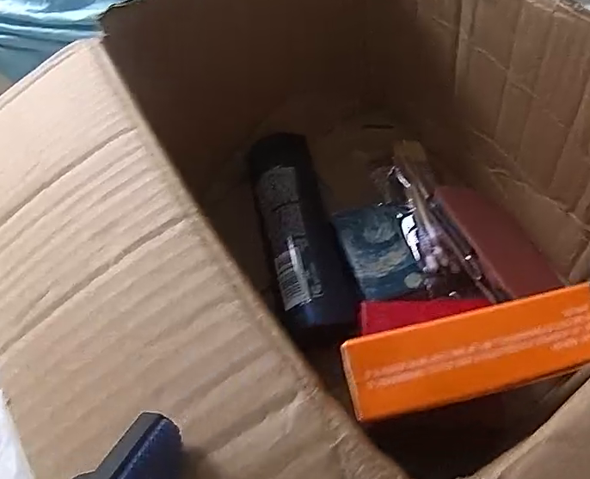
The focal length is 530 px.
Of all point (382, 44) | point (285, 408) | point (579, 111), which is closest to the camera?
point (285, 408)

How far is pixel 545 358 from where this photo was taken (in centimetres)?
13.2

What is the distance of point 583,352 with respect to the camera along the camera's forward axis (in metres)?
0.131

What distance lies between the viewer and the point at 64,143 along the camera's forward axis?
18.4cm

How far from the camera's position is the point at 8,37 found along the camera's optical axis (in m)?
0.430

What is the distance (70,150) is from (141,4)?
97mm

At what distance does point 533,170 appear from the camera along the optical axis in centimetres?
26.8

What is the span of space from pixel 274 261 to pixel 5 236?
155 millimetres

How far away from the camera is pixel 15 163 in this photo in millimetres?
186

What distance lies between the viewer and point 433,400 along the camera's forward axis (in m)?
0.132

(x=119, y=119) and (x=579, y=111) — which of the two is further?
(x=579, y=111)

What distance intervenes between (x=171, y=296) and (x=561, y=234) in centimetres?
22.5

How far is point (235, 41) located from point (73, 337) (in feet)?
0.643

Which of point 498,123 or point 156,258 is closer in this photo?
point 156,258

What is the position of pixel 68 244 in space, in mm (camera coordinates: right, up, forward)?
(-72, -1, 157)

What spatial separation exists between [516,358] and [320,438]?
0.196 ft

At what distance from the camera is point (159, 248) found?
14.8 centimetres

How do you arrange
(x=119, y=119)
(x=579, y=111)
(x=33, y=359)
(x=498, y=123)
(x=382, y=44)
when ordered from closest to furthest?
(x=33, y=359) → (x=119, y=119) → (x=579, y=111) → (x=498, y=123) → (x=382, y=44)

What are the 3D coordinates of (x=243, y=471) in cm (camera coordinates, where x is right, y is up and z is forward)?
(-1.3, -5.2, 11.2)

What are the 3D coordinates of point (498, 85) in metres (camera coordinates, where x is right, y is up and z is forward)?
(0.104, 0.082, 0.255)

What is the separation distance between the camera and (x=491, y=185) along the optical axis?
1.011 feet

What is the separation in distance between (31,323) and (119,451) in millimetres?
67

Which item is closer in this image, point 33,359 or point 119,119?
point 33,359
